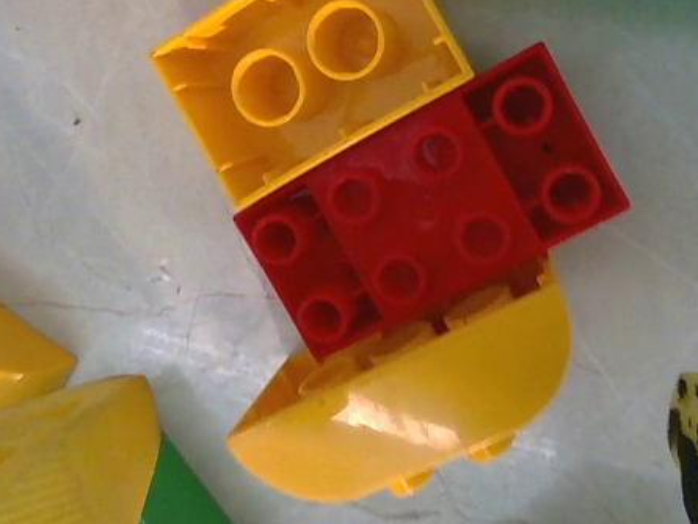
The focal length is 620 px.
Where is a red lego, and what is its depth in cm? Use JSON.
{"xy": [488, 176], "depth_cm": 10.4}
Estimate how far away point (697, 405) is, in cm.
8.5
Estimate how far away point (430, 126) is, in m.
0.10
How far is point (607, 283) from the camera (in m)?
0.12
